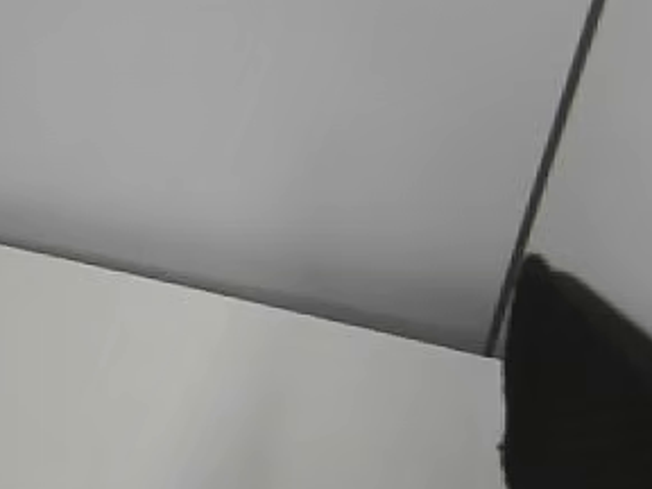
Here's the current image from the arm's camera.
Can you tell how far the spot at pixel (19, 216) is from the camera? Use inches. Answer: 18.4 inches
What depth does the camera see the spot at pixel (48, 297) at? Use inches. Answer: 16.6 inches
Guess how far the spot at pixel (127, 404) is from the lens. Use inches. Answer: 15.7 inches
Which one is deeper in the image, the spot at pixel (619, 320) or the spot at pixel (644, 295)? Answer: the spot at pixel (644, 295)
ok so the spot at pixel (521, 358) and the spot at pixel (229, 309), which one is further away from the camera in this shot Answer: the spot at pixel (229, 309)
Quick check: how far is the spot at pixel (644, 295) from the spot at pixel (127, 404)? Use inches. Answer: 7.5 inches
